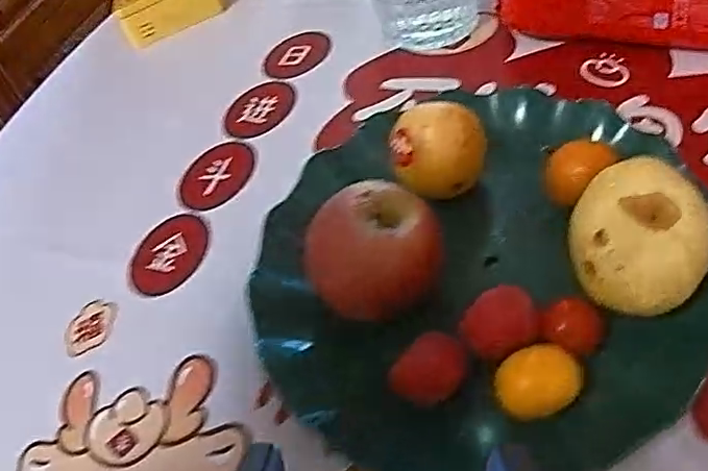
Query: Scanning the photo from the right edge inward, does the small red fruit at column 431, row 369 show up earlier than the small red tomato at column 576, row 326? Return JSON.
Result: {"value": "no"}
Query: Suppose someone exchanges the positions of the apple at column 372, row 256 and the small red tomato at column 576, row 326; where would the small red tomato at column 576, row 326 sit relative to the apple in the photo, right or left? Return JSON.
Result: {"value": "left"}
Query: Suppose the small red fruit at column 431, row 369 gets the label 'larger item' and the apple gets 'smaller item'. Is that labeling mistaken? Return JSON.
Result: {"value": "yes"}
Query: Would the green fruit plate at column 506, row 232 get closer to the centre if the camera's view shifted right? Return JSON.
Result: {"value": "yes"}
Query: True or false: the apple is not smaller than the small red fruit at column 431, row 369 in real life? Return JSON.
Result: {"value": "true"}
